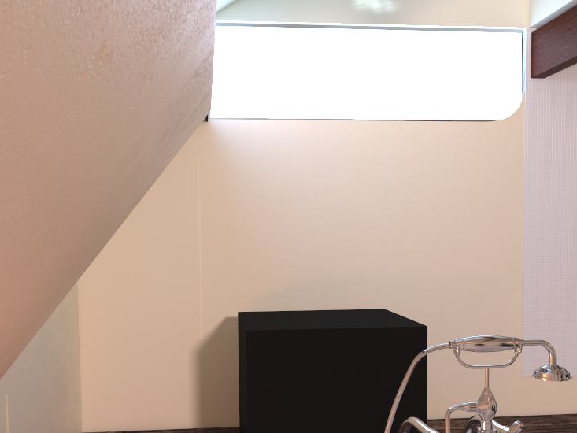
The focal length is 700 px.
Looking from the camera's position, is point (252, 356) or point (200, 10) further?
point (252, 356)

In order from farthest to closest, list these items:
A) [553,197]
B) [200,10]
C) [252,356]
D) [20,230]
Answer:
[553,197] → [252,356] → [200,10] → [20,230]

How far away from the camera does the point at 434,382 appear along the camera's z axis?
176 inches

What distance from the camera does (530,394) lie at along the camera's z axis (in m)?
4.56

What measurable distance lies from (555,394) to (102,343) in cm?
296

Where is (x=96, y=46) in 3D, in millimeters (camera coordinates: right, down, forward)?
(-185, -164, 687)

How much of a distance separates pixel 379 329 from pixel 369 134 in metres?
1.57

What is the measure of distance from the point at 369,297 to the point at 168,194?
1416 millimetres

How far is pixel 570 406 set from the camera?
459 cm

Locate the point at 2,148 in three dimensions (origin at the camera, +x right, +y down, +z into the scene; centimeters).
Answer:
(-26, -6, 64)

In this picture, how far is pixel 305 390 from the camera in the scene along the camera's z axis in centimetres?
325

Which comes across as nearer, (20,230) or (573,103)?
(20,230)

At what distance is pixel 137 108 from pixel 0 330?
1.80ft

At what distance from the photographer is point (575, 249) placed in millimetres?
4590

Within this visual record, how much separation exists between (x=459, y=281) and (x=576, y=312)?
0.83 m

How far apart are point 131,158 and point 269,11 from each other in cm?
335

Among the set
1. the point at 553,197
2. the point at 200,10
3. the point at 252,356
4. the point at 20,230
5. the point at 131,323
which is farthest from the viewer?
the point at 553,197

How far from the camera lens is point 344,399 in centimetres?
327

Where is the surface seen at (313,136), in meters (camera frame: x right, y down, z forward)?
(0.16, -0.49, 4.41)

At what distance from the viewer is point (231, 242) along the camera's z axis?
4.32 m

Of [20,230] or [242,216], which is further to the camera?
[242,216]

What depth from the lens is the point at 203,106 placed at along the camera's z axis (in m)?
1.72

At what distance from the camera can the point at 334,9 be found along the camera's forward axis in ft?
14.7
